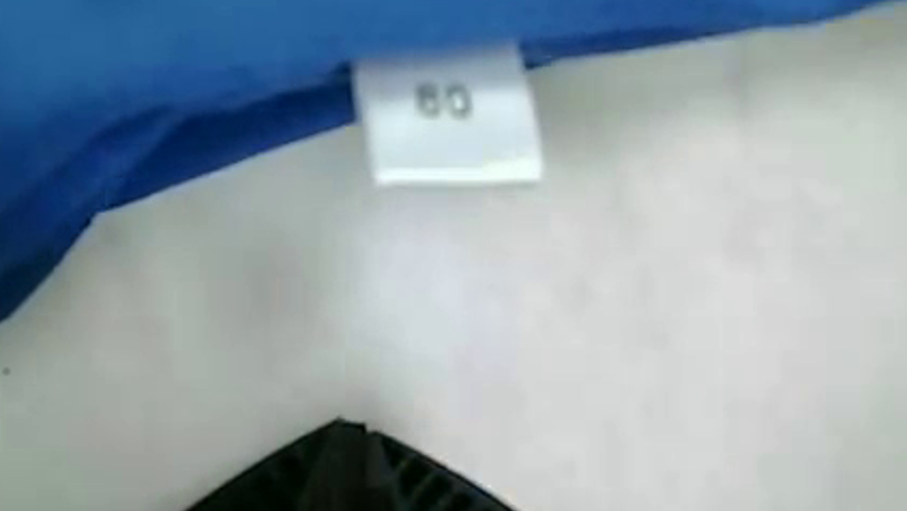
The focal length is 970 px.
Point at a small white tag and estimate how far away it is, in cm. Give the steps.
Location: (444, 117)
Edges: (364, 130), (535, 112)
Span in pixels = sqrt((535 - 364)^2 + (130 - 112)^2) = 172 px
Physical span ≈ 1.7 cm
Distance = focal length * physical span / span in pixels = 970 * 1.7 / 172 = 9.6 cm
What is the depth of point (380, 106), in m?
0.096
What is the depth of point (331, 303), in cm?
12.2
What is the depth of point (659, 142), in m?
0.113
